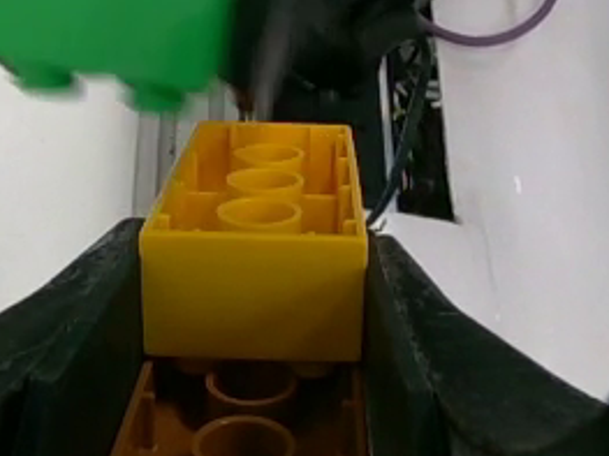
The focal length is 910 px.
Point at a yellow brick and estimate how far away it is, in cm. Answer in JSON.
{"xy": [253, 253], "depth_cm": 12.7}
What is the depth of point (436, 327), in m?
0.099
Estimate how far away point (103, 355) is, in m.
0.109
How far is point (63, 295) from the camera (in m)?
0.110
